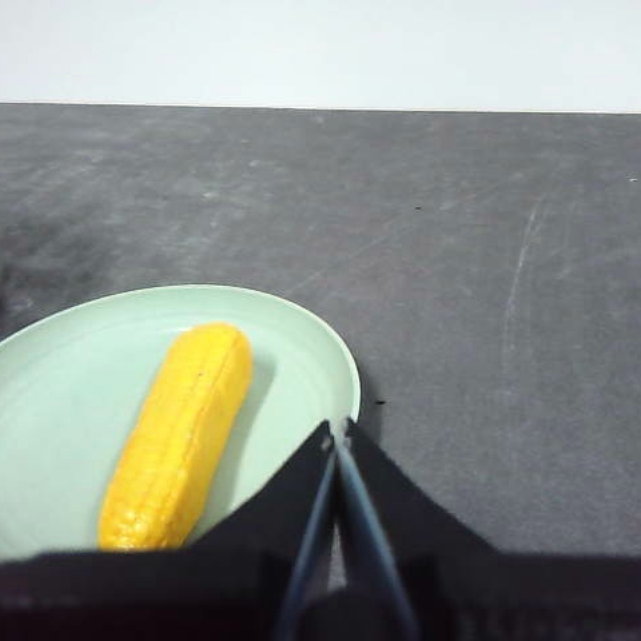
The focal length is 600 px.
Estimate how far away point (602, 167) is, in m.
0.567
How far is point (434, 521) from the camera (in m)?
0.087
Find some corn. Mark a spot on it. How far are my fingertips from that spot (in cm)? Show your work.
Where the fingertips would meet: at (337, 435), depth ≈ 13.4 cm
Corn: at (156, 494), depth ≈ 22.2 cm
Ahead = object depth - fingertip depth = 22.2 - 13.4 = 8.8 cm
Right of the fingertips ≈ -6.6 cm
Down from the fingertips ≈ 3.9 cm
Straight-line distance = √(ahead² + right² + down²) = √(8.8² + (-6.6)² + 3.9²) = 11.7 cm
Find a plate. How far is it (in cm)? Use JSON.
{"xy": [11, 457], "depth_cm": 28.2}
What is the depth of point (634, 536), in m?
0.244
